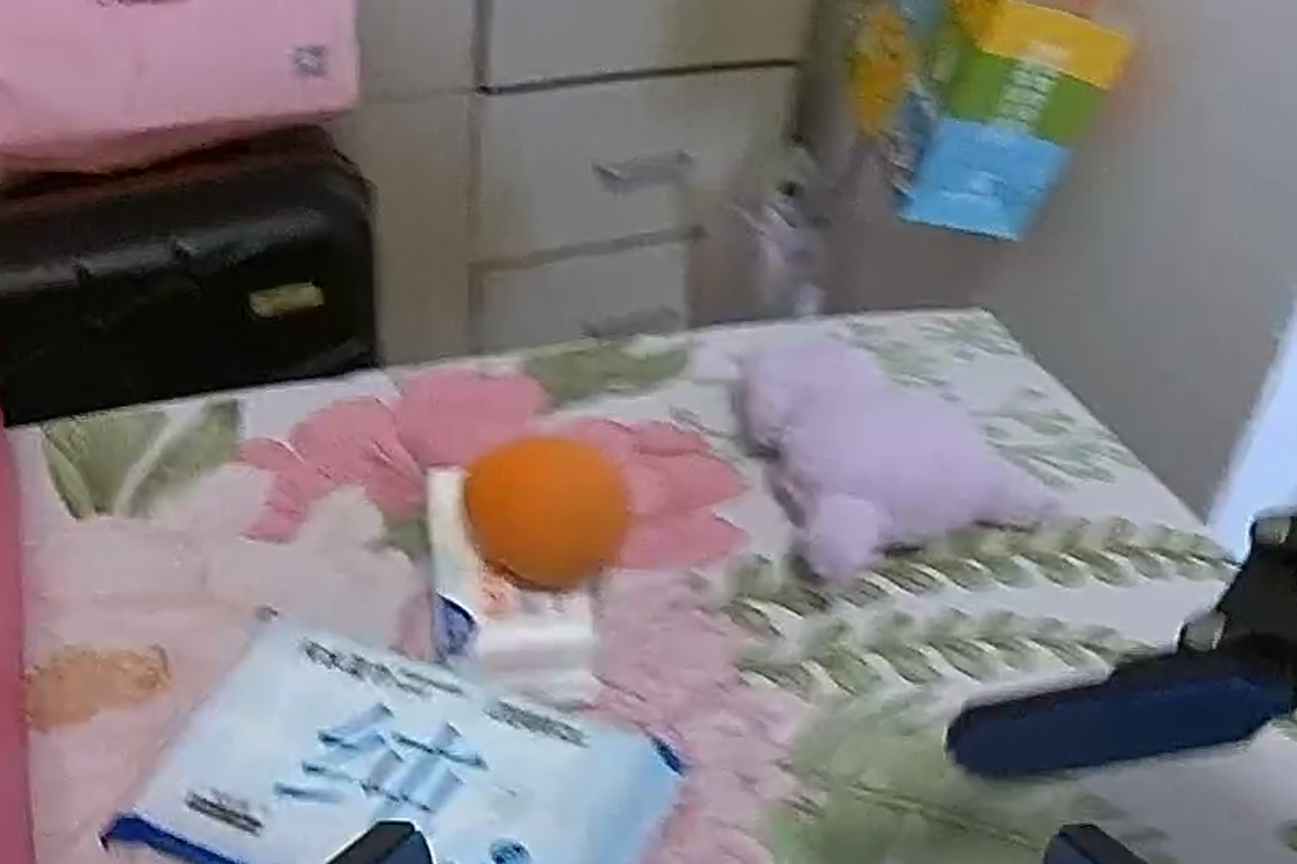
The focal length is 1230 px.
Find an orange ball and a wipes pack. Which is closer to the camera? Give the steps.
Orange ball: at (543, 504), depth: about 32.2 cm
Wipes pack: at (533, 807), depth: about 28.2 cm
Comparison: 28.2 < 32.2
Closer to the camera: wipes pack
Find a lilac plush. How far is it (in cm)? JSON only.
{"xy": [879, 466], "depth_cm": 38.2}
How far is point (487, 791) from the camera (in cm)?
28.5
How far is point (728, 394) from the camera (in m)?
0.46
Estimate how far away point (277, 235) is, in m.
0.80
